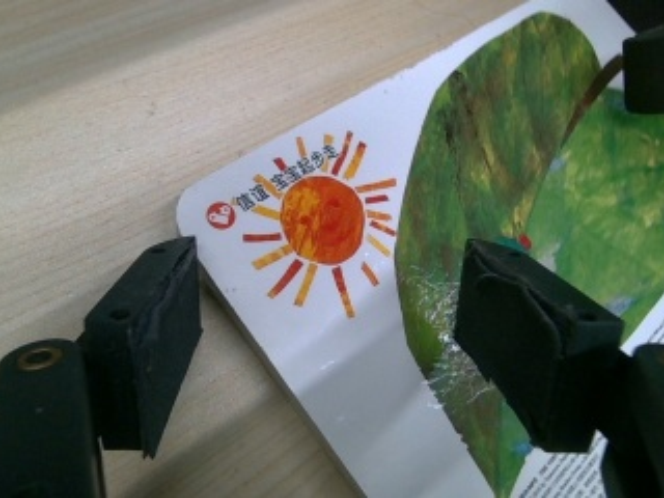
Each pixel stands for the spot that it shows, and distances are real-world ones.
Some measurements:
- Kindly provide the distance between the spot at (225,94) and the spot at (380,71).
- Somewhere around 54 millimetres.
- Kindly provide the distance between the spot at (472,79) and the spot at (461,142).
- Somewhere around 24 millimetres.
- Kindly provide the distance between the spot at (158,77) and the spot at (241,345).
- Somewhere around 76 millimetres.
- How far does the camera sit from the spot at (225,94)?
- It's about 125 millimetres away.
- If I'm looking through this camera, how far away is the spot at (241,345)?
- Looks like 105 millimetres.
